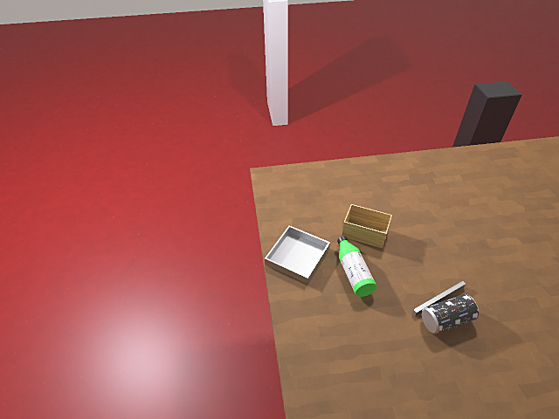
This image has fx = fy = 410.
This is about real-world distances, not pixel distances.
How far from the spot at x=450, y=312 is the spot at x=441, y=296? 8.7 cm
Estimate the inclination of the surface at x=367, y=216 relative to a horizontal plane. 90°
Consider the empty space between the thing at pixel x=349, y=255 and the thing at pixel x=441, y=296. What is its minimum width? 10.4 cm
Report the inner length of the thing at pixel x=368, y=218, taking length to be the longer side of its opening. 11.9 cm
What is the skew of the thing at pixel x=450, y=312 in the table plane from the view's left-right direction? 19°
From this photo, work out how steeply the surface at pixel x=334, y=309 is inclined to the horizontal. 0°
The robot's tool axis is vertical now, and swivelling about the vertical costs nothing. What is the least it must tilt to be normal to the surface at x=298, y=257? 0°
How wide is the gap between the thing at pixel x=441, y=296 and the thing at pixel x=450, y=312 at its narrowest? 0.8 cm
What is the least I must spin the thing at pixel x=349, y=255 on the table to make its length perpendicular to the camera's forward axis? 76°
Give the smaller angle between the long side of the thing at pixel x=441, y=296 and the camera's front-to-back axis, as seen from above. 62°
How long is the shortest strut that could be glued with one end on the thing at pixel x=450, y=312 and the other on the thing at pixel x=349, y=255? 12.3 cm
